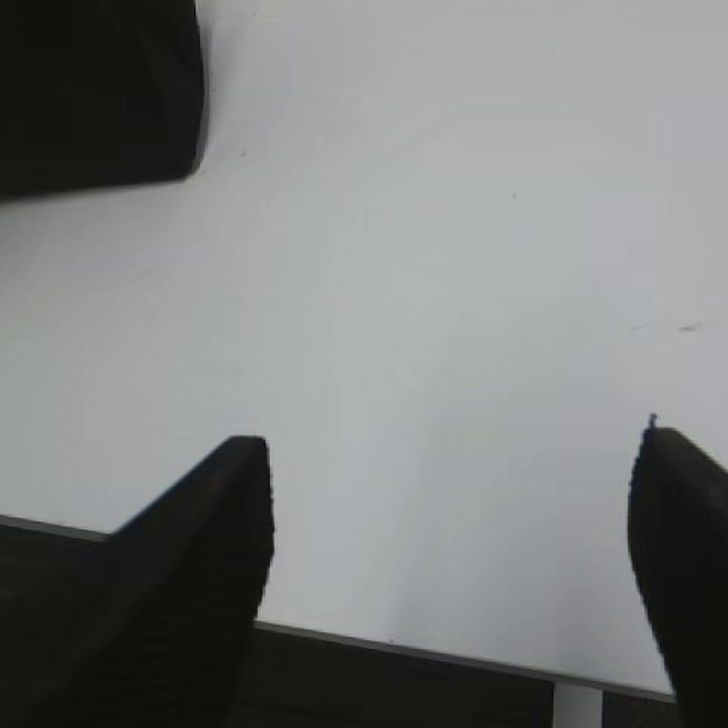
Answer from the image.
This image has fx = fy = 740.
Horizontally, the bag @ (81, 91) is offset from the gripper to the left.
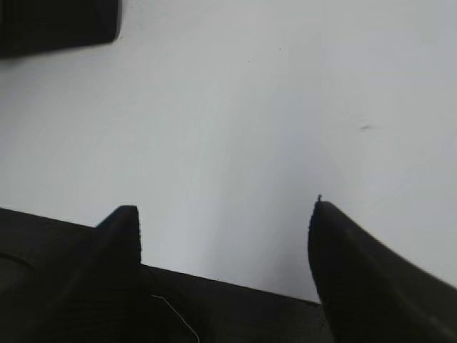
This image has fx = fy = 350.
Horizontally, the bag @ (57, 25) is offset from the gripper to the left.
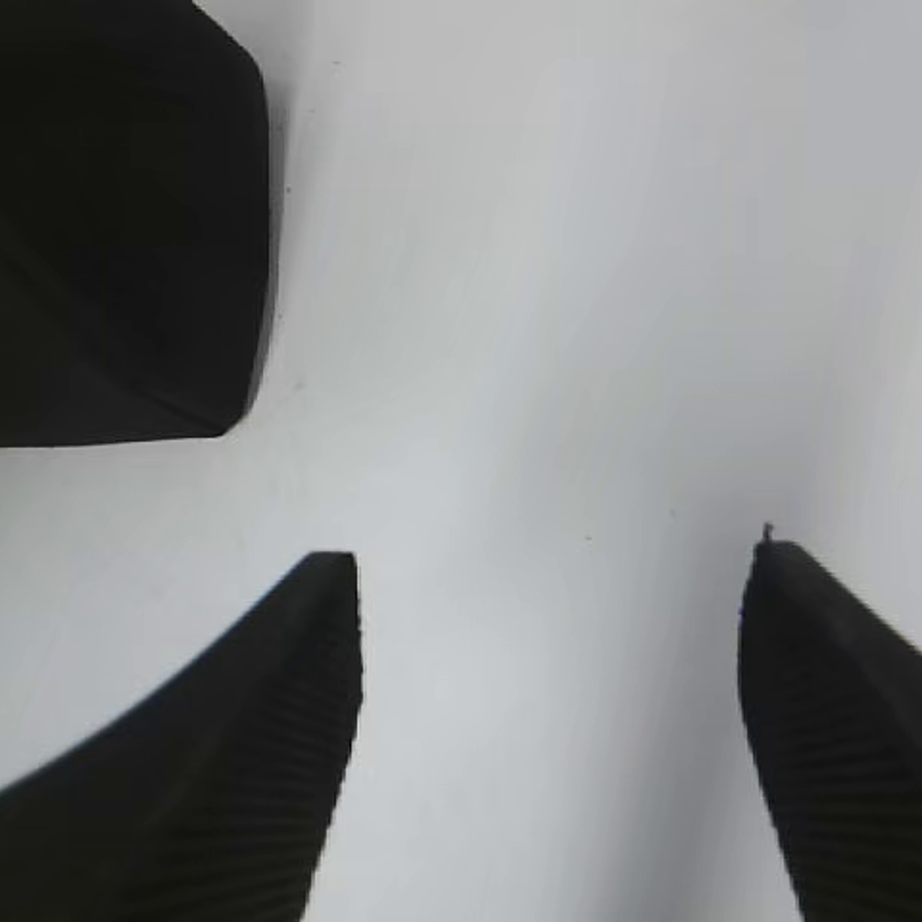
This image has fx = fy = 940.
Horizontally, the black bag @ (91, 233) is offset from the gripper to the left.
